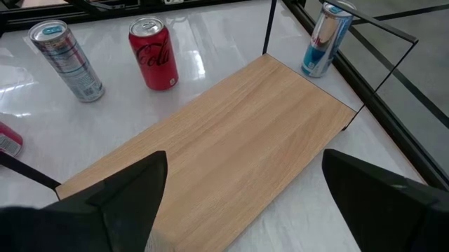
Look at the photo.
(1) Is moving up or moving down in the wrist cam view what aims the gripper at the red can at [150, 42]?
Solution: Up.
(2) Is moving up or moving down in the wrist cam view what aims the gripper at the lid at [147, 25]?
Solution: Up.
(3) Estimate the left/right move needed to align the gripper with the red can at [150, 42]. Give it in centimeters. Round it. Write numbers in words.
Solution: Left twelve centimetres.
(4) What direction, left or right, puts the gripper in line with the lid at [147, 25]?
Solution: Left.
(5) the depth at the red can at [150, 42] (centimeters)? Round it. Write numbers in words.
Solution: Thirty-five centimetres.
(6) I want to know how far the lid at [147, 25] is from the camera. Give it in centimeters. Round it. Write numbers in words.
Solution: Thirty-six centimetres.
